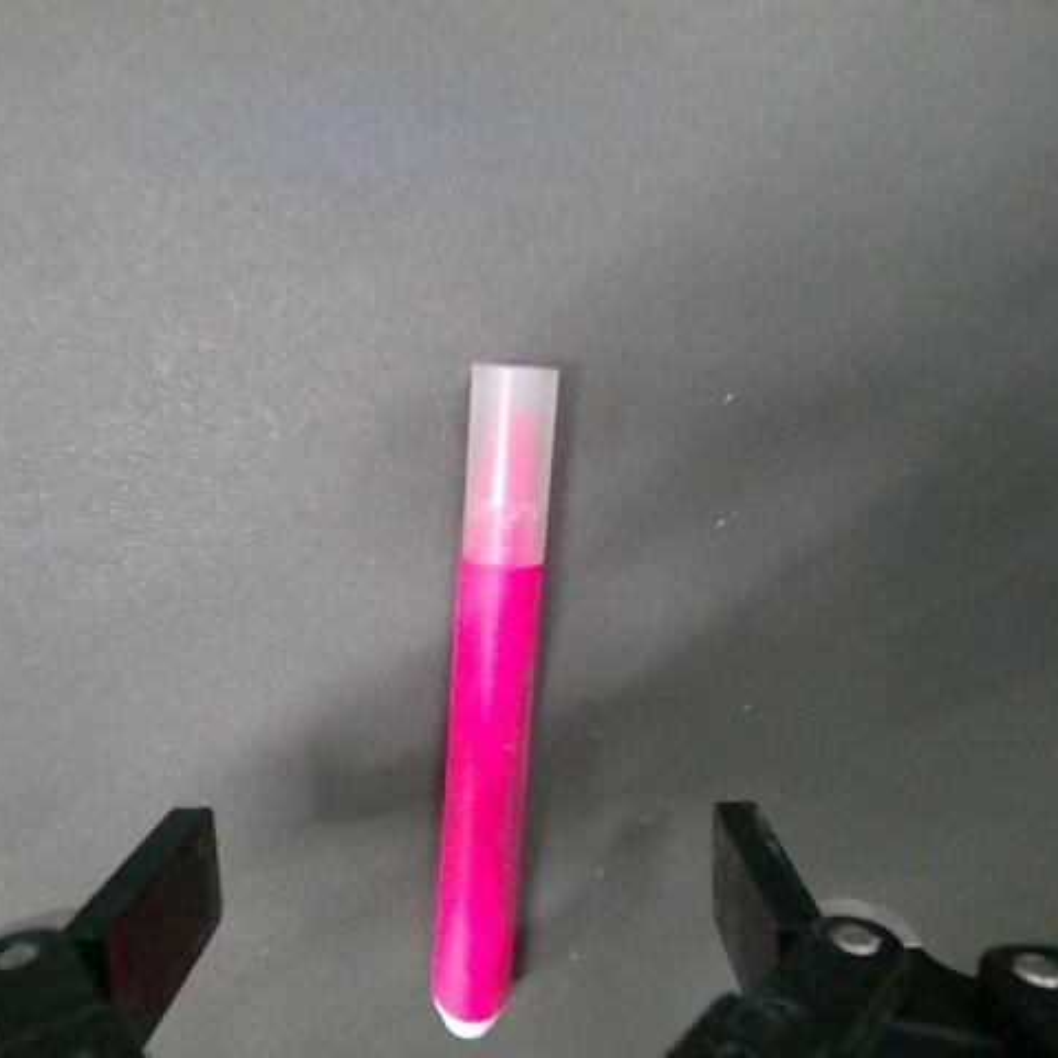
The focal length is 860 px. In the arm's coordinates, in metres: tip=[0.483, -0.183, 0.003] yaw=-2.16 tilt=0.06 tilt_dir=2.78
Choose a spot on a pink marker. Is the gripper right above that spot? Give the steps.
Pink marker: at (497, 772)
Spot straight below the gripper: (469, 859)
Error right in the picture ≈ 0.006 m
Error up in the picture ≈ 0.018 m
Picture right, in the arm's axes = (cos(yaw), sin(yaw)) = (cos(-2.16), sin(-2.16)) = (-0.556, -0.831)
Picture up, in the arm's axes = (-sin(yaw), cos(yaw)) = (0.831, -0.556)
Move = error right · picture right + error up · picture up = 0.006 · (-0.556, -0.831) + 0.018 · (0.831, -0.556) = (0.012, -0.015) m
Goal = tip + move = (0.483, -0.183) + (0.012, -0.015) = (0.495, -0.198) m
Distance to move = √(0.012² + (-0.015)²) = 0.019 m
Lined up (within 0.02 m)? 0.019 < 0.02, so yes
